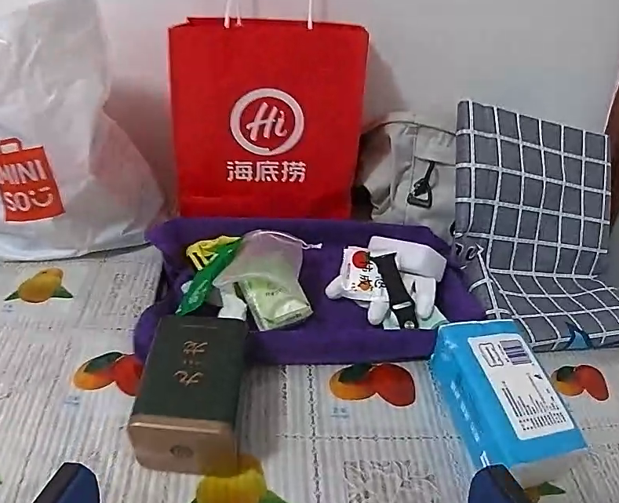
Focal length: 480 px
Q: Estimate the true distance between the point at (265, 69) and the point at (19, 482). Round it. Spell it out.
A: Forty-nine centimetres
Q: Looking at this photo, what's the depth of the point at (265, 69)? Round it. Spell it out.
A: Fifty-two centimetres
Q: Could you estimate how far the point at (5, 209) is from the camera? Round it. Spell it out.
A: Forty-nine centimetres
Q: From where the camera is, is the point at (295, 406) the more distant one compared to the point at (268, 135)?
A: No
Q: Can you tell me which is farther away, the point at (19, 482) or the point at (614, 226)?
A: The point at (614, 226)
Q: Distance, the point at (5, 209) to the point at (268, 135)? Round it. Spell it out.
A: Thirty-three centimetres
